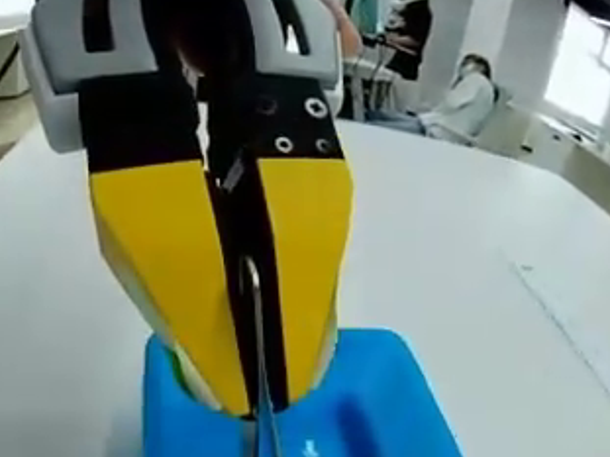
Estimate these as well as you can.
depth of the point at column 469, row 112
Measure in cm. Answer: 201.6 centimetres from the camera.
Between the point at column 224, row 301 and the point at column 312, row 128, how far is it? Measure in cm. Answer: My estimate is 4.2 centimetres.
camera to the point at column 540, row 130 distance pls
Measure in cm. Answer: Its depth is about 306.4 centimetres.
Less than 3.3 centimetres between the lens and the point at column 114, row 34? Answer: no
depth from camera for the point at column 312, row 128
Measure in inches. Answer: Estimated at 3.5 inches.
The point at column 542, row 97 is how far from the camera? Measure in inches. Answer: 152.6 inches from the camera.
